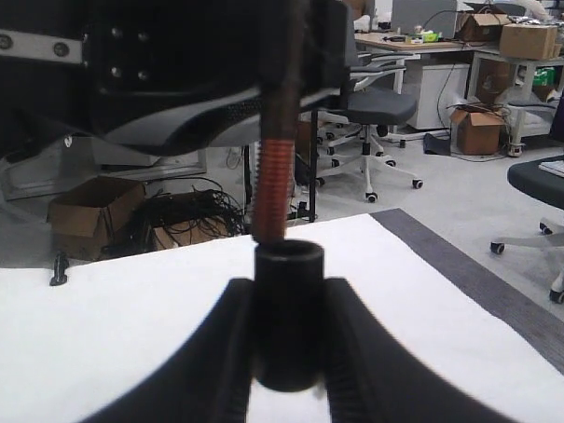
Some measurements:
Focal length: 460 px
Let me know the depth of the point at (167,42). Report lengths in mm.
roughly 125 mm
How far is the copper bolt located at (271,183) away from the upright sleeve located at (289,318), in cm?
roughly 3.3 cm
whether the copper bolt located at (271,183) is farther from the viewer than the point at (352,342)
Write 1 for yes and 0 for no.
1
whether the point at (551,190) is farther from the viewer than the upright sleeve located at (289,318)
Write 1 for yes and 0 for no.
1
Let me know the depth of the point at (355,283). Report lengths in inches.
roughly 26.3 in
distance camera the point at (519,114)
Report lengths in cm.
roughly 315.4 cm
